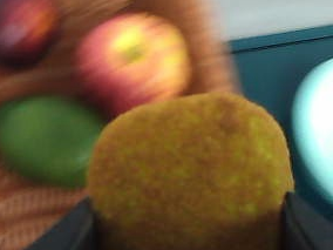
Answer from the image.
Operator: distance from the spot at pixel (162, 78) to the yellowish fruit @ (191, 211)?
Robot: ~23.6 centimetres
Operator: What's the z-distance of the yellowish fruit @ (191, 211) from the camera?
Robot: ~10.4 centimetres
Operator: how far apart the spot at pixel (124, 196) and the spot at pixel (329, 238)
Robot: ~4.0 centimetres
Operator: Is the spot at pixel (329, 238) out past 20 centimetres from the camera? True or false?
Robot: false
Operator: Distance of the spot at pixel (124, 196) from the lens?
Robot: ~10.9 centimetres
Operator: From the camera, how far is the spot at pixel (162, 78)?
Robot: ~33.5 centimetres
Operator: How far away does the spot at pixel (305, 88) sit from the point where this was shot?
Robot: ~42.6 centimetres
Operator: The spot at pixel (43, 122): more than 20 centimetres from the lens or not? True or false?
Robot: true
